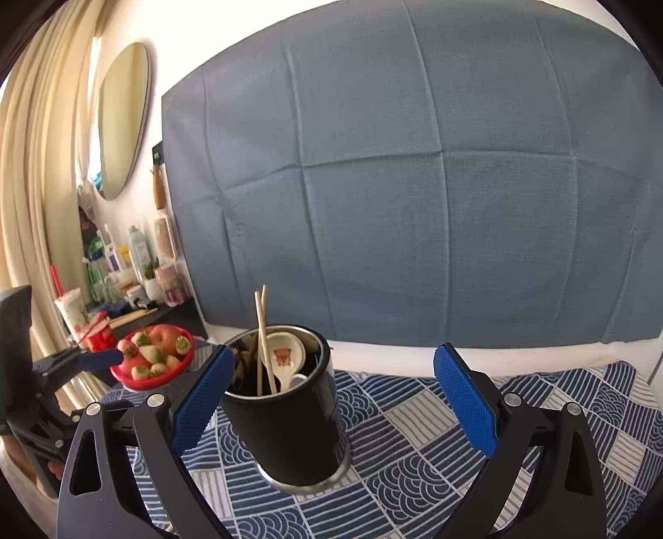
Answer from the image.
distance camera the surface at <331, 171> Roughly 13.8 in
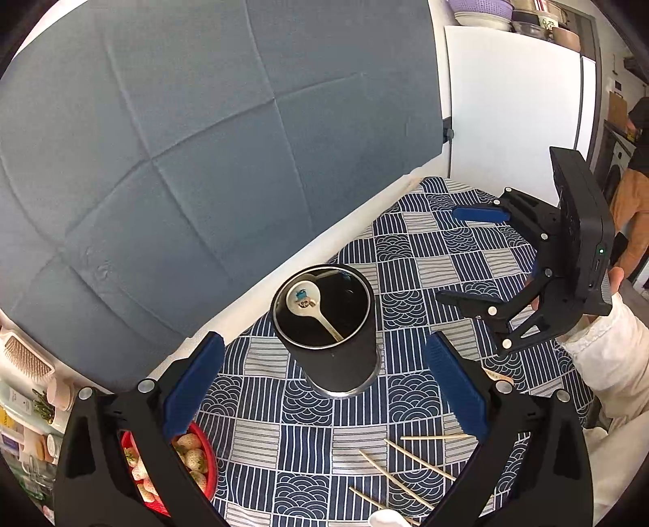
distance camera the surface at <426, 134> Roughly 25.3 in
